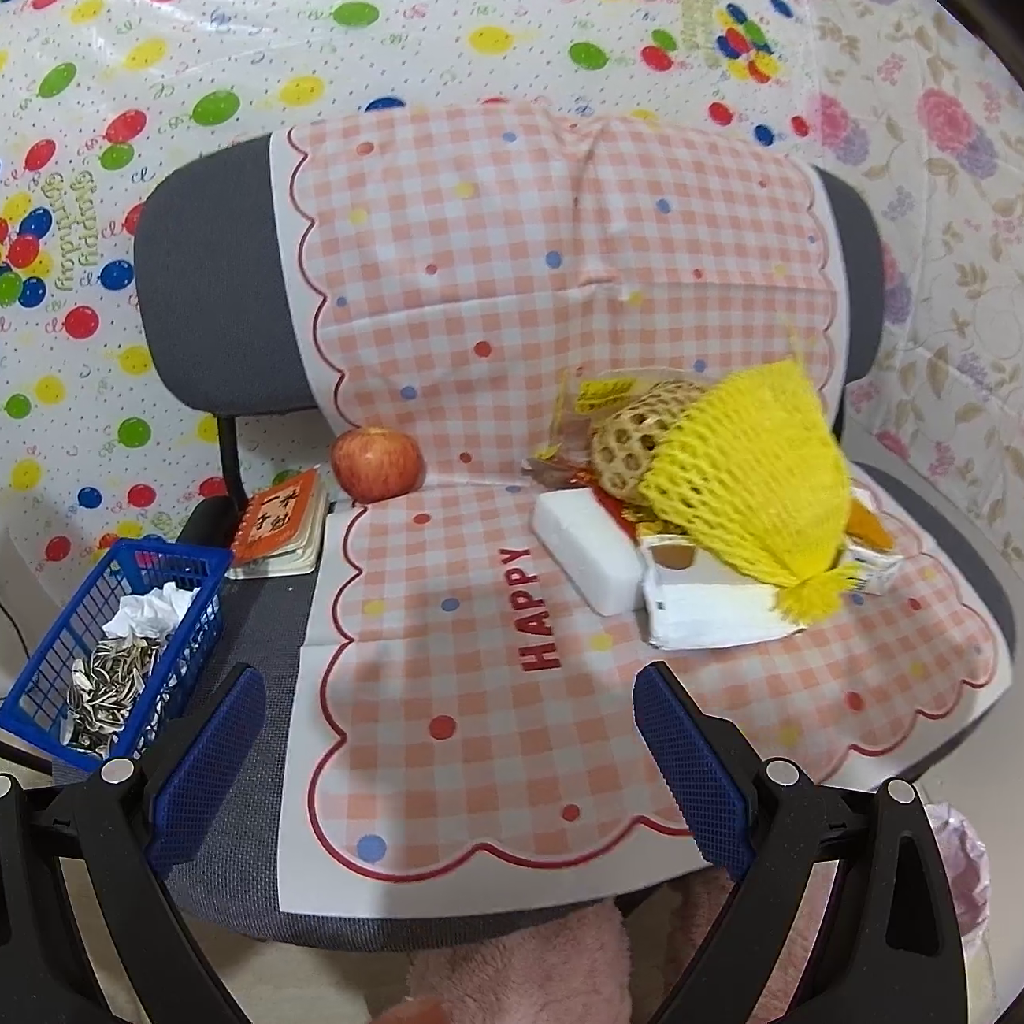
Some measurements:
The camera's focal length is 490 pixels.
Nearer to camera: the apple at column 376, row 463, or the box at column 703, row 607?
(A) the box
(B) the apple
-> (A) the box
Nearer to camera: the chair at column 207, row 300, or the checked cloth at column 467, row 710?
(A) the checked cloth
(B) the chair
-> (A) the checked cloth
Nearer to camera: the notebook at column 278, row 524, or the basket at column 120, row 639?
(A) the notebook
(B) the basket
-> (B) the basket
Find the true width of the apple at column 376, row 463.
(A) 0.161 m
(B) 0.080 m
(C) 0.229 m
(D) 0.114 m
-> (B) 0.080 m
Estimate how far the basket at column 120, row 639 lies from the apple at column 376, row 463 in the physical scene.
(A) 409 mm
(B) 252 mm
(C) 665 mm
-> (B) 252 mm
